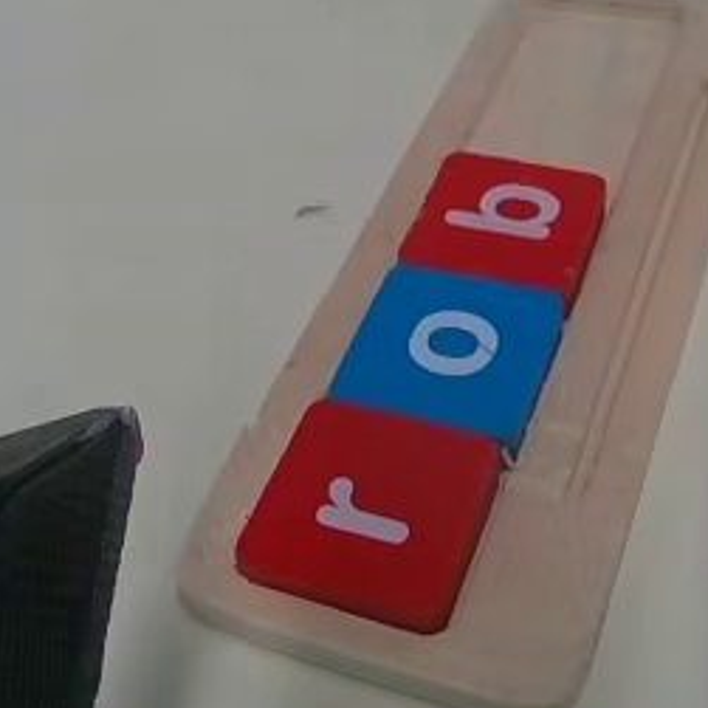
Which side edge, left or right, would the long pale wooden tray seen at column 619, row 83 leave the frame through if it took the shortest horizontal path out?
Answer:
Right
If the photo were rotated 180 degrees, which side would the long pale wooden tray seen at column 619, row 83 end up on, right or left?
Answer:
Left
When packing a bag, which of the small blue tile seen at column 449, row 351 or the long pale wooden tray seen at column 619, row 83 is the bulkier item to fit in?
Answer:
The long pale wooden tray
